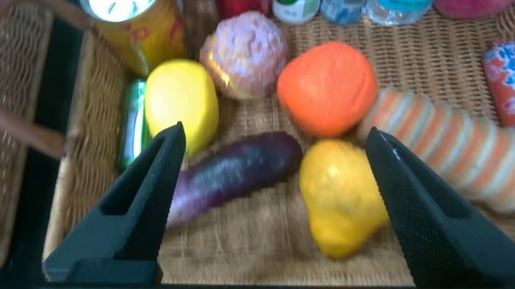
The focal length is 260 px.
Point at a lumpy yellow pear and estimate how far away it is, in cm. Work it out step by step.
Location: (342, 197)
Edges: (319, 141), (359, 249)
Size in the image = sqrt((359 - 319)^2 + (249 - 141)^2) = 115 px
Actual size ≈ 8.2 cm
Depth = focal length * actual size / size in the image = 260 * 8.2 / 115 = 18.5 cm
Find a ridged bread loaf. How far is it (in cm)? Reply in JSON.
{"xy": [447, 148], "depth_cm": 19.7}
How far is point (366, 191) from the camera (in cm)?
17.1
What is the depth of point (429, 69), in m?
0.266
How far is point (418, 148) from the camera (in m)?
0.202
